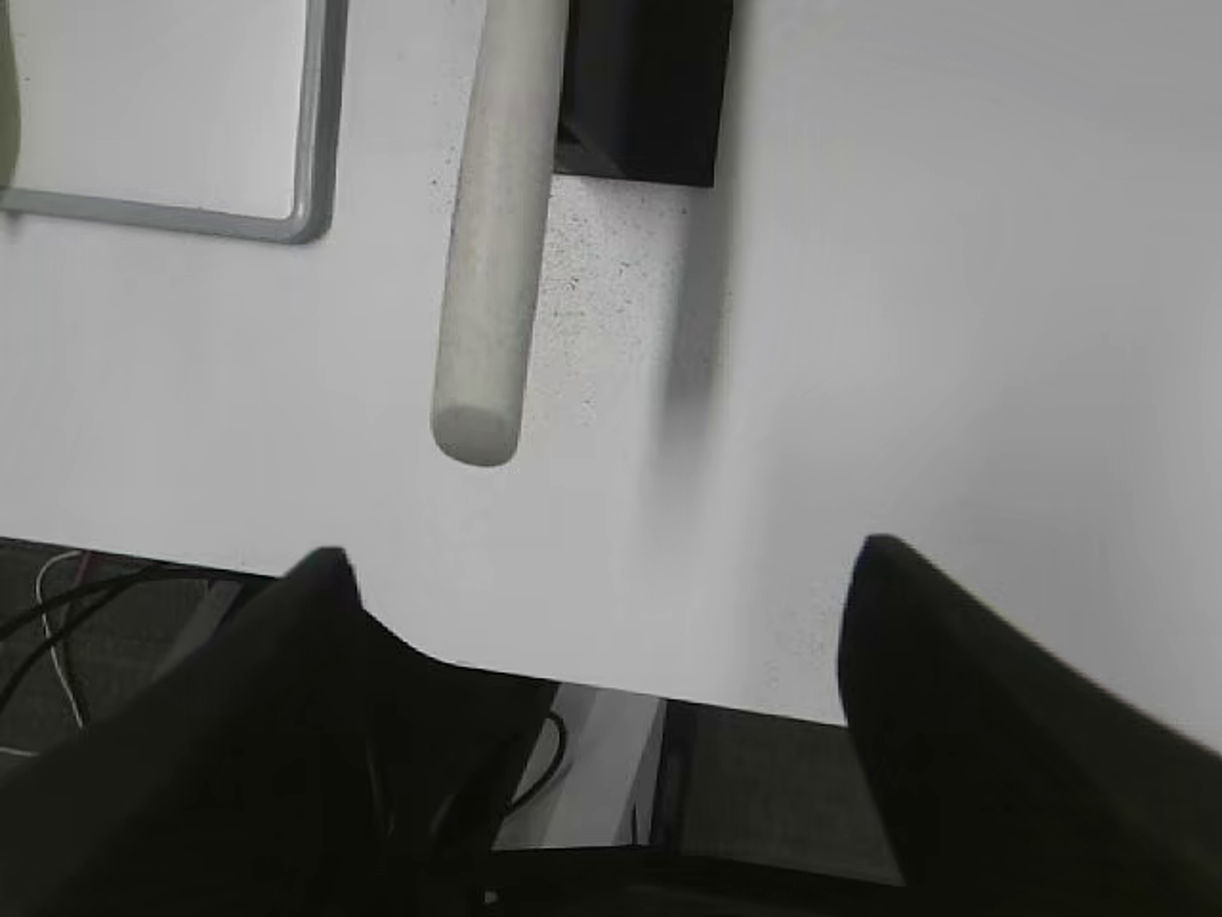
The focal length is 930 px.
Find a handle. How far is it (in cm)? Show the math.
Position in the image: (493, 266)
Endpoints: (452, 224), (543, 235)
Size in the image = √((543 - 452)² + (235 - 224)²) = 92 px
Actual size ≈ 1.8 cm
Distance from the camera = focal length × actual size / size in the image = 930 × 1.8 / 92 = 18.2 cm
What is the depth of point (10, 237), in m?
0.35
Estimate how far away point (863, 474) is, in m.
0.33
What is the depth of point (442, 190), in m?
0.33
